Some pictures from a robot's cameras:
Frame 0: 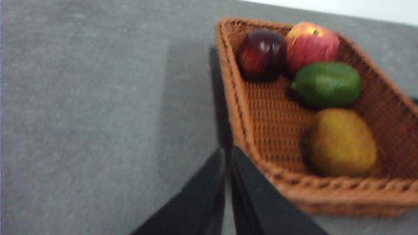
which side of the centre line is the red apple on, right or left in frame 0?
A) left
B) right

B)

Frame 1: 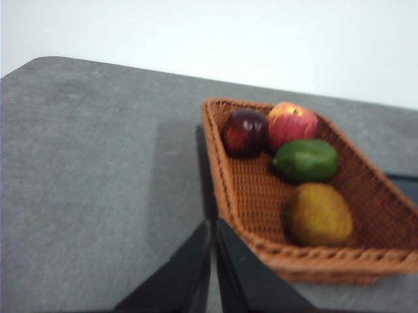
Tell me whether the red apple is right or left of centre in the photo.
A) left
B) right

B)

